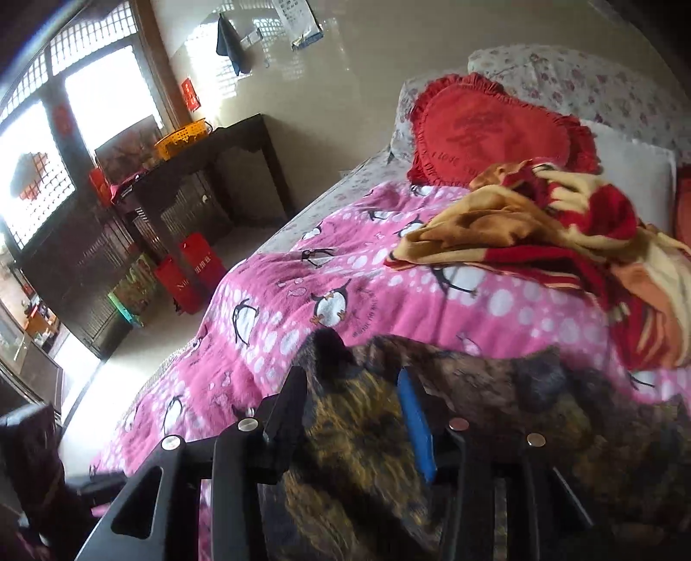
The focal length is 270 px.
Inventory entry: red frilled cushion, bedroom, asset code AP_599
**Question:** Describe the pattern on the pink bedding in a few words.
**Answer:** Penguins and pale spots

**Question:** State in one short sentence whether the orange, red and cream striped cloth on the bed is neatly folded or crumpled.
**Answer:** The striped cloth is crumpled.

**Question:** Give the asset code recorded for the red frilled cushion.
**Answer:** AP_599

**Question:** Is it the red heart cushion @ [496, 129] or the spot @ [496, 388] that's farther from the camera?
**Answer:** The red heart cushion is the more distant one.

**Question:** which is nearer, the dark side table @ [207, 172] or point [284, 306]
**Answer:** Point [284, 306] sits closer.

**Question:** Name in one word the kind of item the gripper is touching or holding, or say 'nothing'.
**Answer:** Fabric

